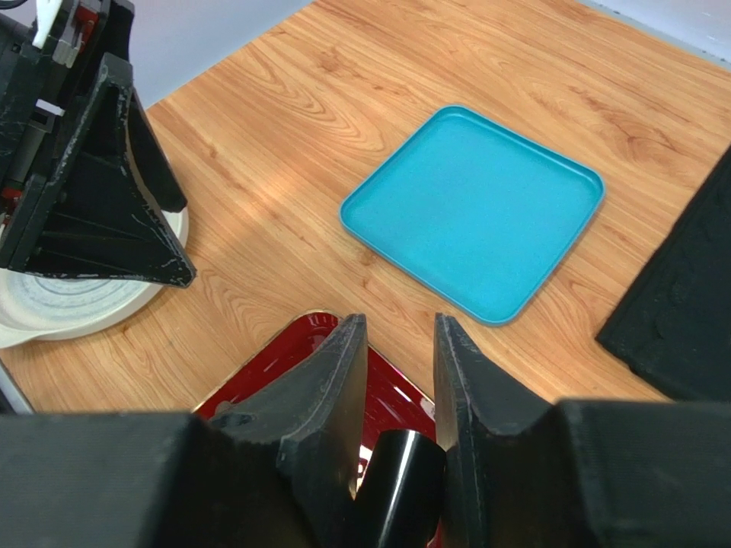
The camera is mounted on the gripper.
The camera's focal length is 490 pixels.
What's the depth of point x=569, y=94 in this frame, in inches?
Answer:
It's about 19.9 inches away.
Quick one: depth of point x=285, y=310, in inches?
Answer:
Approximately 16.6 inches.
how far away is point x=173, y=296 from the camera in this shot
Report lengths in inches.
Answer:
It's about 17.3 inches away.
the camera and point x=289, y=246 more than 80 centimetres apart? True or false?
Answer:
False.
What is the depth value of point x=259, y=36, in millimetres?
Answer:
I'd say 601 millimetres.
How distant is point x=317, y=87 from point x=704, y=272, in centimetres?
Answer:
roughly 42.3 centimetres
